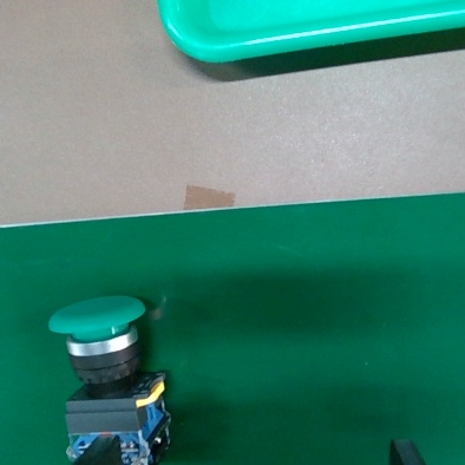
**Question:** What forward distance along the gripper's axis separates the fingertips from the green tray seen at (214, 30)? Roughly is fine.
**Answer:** Approximately 0.10 meters.

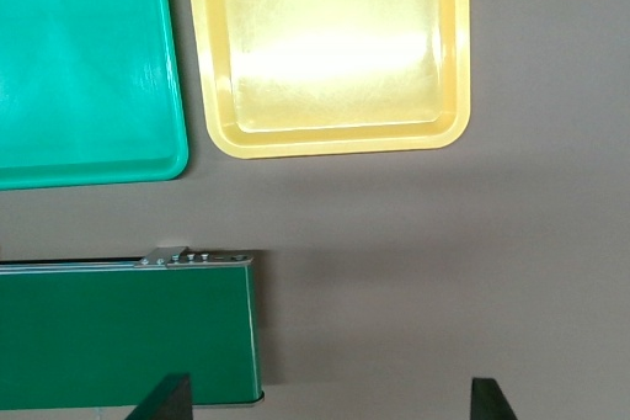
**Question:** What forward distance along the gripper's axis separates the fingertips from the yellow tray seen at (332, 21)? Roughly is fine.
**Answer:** Approximately 0.34 meters.

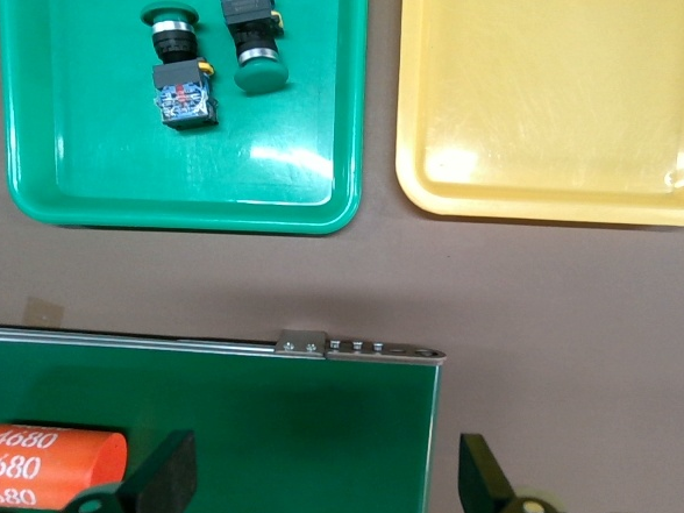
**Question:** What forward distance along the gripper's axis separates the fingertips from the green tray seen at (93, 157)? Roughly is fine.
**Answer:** Approximately 0.20 meters.

